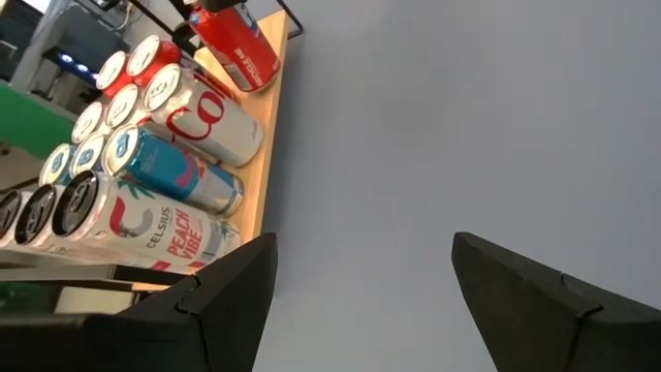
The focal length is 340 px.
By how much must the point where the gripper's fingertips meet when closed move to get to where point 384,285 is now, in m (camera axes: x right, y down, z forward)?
(0.038, 0.072, 0.204)

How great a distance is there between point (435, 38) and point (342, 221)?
235mm

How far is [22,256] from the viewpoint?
283 mm

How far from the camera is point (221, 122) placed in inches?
13.69

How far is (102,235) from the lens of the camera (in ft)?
0.80

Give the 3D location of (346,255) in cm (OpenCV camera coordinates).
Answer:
(1.3, 6.9, 34.5)

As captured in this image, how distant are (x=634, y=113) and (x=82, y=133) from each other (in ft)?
1.75

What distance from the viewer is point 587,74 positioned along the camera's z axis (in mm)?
290

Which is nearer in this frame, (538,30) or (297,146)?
(538,30)

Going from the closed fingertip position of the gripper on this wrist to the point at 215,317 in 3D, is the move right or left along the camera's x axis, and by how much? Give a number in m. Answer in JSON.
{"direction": "left", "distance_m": 0.033}

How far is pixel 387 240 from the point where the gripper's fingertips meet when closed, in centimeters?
22.5

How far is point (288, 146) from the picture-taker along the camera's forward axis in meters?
0.44

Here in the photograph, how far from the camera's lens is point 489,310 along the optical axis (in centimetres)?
8.5

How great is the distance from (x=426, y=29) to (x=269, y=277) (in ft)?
1.28

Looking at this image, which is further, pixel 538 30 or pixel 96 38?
pixel 96 38

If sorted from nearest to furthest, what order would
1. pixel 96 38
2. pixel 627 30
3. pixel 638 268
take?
pixel 638 268
pixel 627 30
pixel 96 38

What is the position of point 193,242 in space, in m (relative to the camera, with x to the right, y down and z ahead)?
(-0.128, 0.049, 0.305)

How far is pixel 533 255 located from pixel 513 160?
8.4 cm

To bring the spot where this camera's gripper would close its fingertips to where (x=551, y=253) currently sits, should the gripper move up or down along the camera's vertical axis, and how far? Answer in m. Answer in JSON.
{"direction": "down", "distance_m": 0.031}

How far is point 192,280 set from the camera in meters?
0.07

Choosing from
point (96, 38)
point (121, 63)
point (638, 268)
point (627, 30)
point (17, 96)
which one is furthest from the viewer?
point (96, 38)

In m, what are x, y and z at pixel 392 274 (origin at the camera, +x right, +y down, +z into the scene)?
(0.056, 0.080, 0.314)

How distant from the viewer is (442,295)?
0.29m

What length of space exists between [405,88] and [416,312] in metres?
0.24

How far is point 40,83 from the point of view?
2086 mm

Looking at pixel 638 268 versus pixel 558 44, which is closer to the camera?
pixel 638 268

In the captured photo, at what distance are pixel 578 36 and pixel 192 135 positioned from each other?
381mm
